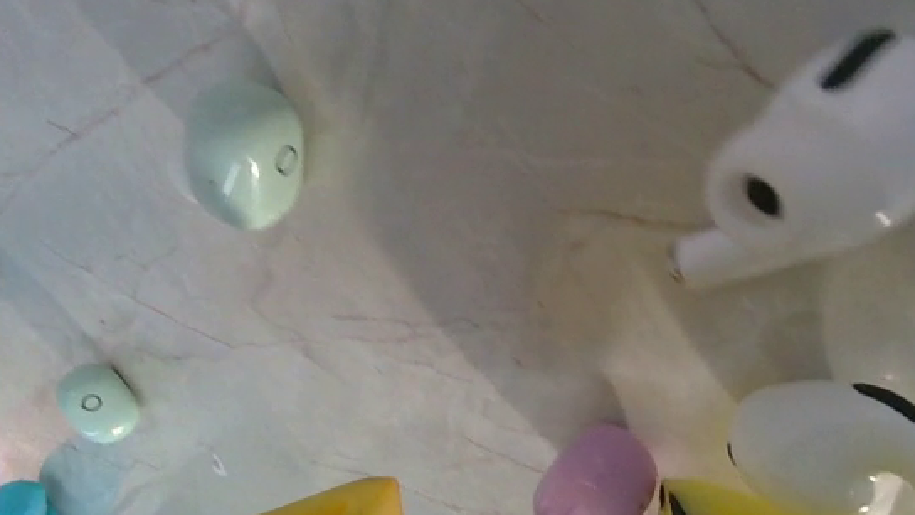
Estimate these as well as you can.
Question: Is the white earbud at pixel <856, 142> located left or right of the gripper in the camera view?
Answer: Right.

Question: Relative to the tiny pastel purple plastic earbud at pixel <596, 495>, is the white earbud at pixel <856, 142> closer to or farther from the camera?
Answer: Closer.

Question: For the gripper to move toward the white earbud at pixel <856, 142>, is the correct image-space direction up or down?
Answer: Up.

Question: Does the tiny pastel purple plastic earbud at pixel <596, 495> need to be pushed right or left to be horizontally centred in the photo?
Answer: Left.

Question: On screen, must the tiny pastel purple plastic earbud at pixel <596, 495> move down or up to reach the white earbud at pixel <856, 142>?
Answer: Up.

